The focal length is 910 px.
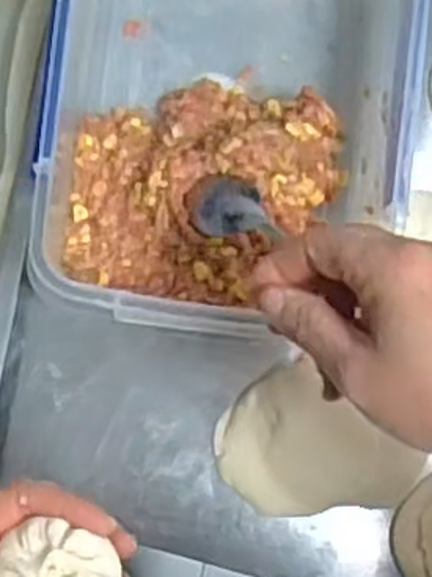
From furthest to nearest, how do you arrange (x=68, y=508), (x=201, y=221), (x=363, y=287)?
1. (x=201, y=221)
2. (x=68, y=508)
3. (x=363, y=287)

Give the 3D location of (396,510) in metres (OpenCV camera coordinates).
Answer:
(0.114, 0.140, 0.574)

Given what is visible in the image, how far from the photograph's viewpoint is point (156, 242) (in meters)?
0.550

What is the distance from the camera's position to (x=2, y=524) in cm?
41.1

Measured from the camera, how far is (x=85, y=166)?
0.575m

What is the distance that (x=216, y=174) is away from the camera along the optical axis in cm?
55.9

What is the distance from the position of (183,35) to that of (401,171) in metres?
0.186

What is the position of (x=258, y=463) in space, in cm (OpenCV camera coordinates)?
(2.7, 11.1, 57.6)

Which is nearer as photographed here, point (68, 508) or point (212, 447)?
point (68, 508)

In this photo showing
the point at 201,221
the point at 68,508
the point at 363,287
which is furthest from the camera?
the point at 201,221

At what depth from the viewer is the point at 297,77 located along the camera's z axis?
0.622 metres

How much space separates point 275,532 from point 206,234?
195 mm

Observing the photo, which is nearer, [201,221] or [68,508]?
[68,508]

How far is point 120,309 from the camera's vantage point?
49.8cm

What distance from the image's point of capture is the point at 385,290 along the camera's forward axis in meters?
0.364

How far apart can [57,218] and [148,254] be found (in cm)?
6.0

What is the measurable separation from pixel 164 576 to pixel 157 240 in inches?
35.99

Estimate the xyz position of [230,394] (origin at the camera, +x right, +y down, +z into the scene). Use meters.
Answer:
(0.009, 0.068, 0.578)

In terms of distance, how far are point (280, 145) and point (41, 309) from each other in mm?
180

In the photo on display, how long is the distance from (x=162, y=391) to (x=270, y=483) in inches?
3.57

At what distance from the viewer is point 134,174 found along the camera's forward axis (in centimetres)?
57.3

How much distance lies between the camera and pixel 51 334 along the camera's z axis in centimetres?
57.8

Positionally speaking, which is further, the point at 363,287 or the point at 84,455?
the point at 84,455
